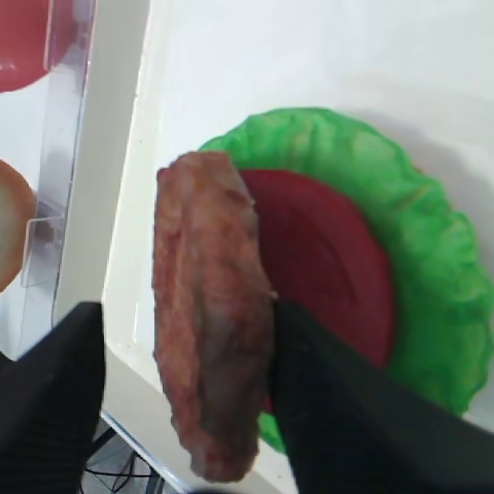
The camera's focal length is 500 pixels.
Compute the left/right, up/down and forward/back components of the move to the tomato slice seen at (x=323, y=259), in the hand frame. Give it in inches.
right by 1.6, up by 0.2, forward by 1.3

